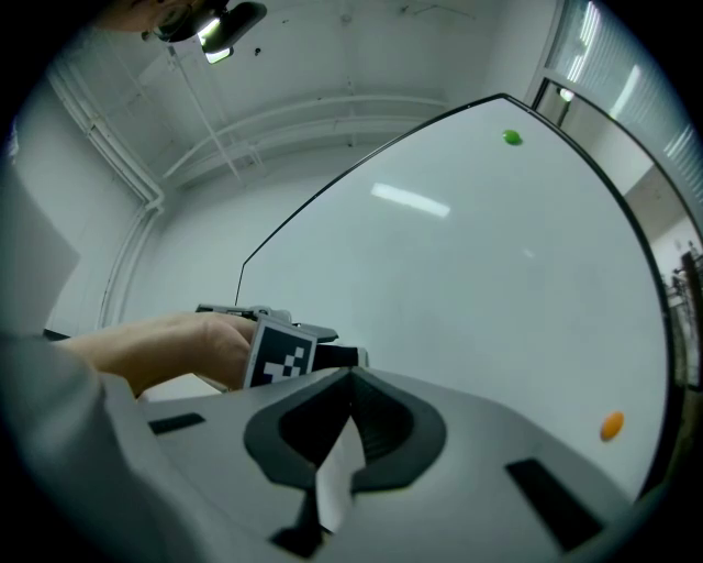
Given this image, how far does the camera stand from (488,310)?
0.489ft

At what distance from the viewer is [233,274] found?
1.18m

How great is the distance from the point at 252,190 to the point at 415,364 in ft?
6.92

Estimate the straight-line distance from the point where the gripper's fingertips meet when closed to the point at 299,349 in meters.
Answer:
0.03

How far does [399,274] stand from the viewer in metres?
0.23

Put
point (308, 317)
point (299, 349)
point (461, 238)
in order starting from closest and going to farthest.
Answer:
point (299, 349) → point (461, 238) → point (308, 317)

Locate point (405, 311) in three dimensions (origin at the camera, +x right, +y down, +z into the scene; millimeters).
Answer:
(69, 36, 211)

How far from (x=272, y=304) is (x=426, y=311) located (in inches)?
16.39

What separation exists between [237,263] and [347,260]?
4.321 ft

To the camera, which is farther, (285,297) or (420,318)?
(285,297)

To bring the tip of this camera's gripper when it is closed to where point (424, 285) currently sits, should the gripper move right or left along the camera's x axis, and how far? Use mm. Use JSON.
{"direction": "right", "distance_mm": 99}

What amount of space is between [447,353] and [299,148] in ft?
8.49

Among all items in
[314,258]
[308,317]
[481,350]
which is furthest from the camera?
[314,258]

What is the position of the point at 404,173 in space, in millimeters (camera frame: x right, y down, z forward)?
(99, -214, 276)

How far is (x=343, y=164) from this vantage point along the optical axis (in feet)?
5.29

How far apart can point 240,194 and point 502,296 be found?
223.0cm

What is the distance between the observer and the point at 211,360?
9.4 cm

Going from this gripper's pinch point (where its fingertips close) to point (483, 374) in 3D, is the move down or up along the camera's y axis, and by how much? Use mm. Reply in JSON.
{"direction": "down", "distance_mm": 40}

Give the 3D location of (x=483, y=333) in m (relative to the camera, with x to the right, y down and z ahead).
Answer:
(0.139, 0.052, 0.146)

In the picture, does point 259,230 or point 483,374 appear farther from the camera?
point 259,230

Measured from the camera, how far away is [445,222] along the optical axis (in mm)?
205

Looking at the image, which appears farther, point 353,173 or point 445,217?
point 353,173

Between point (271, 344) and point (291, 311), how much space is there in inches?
11.72

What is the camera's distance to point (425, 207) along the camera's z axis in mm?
231

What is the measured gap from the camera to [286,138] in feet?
4.40

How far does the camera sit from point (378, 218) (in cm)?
28.6

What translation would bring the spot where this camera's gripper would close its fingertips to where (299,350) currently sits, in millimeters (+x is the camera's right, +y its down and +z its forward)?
(-33, -4, 8)
